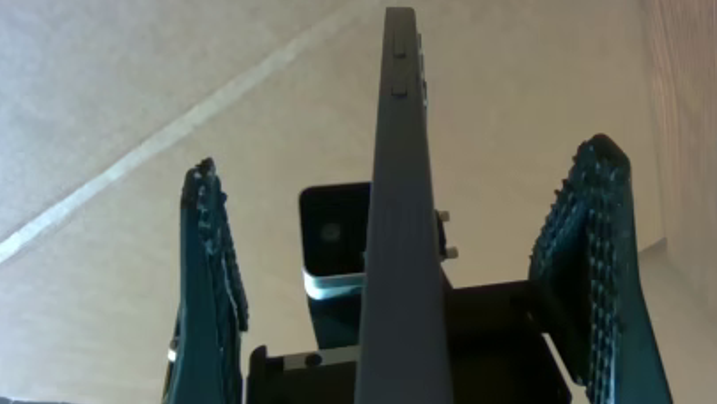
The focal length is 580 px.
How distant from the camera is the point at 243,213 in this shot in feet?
1.789

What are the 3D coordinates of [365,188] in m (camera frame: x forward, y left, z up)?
(0.239, -0.004, 0.005)

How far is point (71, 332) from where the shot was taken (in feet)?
1.980

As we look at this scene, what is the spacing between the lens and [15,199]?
1.513 feet

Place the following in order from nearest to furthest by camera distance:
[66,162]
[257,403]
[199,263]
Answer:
[199,263]
[257,403]
[66,162]

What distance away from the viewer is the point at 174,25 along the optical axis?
0.394 metres

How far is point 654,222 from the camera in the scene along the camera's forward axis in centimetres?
81.1

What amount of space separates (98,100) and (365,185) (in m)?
0.262

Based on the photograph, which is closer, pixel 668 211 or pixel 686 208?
pixel 686 208

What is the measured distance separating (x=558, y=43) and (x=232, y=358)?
0.443 m

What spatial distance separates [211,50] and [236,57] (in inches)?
0.68

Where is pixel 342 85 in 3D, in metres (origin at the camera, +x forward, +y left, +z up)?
(0.466, 0.011, 0.091)

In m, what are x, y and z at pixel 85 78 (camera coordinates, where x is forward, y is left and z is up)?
(0.404, 0.178, 0.080)

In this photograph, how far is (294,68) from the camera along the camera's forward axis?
443mm

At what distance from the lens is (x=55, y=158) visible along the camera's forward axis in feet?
1.457

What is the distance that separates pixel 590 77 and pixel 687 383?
1.829 ft

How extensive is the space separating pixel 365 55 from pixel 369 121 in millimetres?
68

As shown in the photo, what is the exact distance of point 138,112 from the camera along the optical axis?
435 millimetres

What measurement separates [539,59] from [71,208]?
0.409 meters

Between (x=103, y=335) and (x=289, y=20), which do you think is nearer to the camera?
(x=289, y=20)

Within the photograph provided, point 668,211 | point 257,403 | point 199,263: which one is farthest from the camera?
point 668,211

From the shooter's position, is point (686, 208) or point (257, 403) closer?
point (257, 403)

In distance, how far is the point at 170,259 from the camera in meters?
0.565
